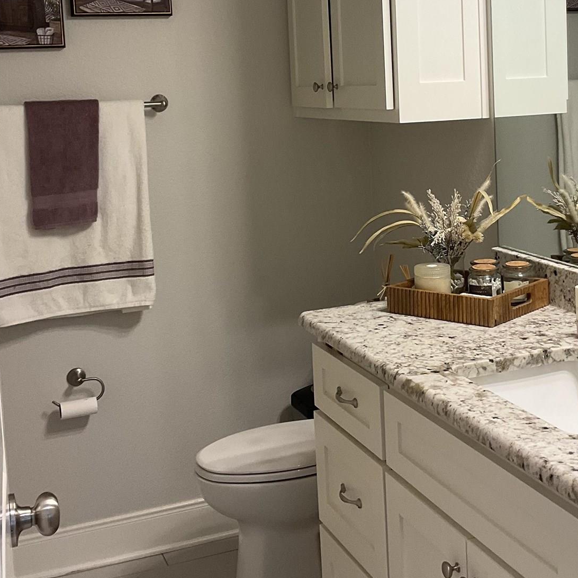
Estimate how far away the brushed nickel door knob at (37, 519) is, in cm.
132.6
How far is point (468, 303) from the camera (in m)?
2.438
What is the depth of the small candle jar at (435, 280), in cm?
243.6
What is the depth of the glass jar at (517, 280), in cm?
245.6
